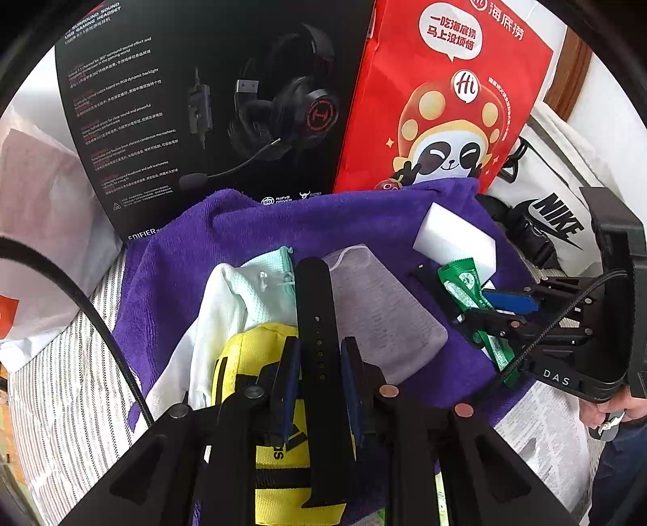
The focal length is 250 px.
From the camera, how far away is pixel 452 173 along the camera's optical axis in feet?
0.738

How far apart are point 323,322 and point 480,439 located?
94 mm

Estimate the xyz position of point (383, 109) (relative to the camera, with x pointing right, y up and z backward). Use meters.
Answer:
(0.050, 0.134, -0.155)

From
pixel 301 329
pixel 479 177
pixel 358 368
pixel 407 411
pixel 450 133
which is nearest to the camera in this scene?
pixel 407 411

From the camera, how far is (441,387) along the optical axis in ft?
0.506

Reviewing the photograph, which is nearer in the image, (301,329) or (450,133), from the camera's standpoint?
(301,329)

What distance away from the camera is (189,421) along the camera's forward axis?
6.1 centimetres

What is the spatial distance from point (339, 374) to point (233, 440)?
0.070 meters

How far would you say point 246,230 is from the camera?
176mm

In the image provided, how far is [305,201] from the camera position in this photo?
0.187 metres

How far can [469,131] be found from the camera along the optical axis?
18.0cm

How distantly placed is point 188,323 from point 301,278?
0.082 metres

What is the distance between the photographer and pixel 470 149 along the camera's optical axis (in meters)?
0.199

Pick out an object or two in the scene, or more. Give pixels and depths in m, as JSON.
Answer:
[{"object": "black watch strap", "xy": [313, 307], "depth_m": 0.133}, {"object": "yellow pouch", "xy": [242, 364], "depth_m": 0.112}]

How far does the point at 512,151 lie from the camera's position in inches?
8.60

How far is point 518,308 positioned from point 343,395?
16.8 centimetres

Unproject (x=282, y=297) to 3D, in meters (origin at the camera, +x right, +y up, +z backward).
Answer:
(-0.023, -0.010, -0.150)

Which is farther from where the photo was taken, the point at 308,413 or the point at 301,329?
the point at 301,329
